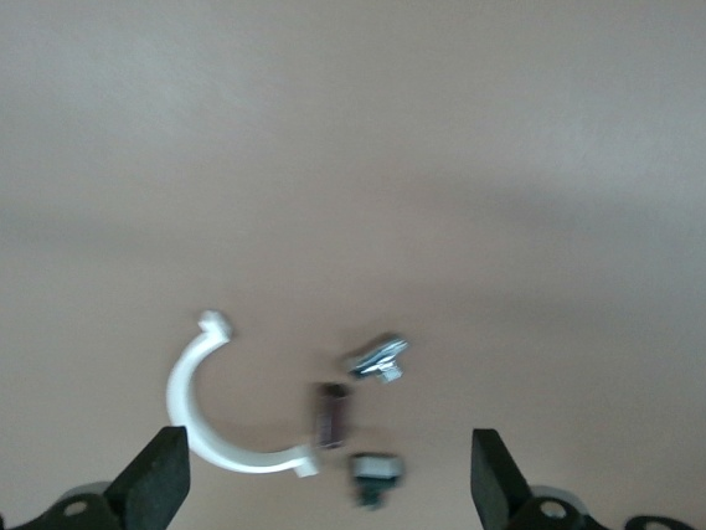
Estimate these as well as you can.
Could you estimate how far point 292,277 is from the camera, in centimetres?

46.5 cm.

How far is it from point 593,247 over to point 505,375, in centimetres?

15.6 cm.

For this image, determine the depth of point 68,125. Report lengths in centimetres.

42.5 cm.

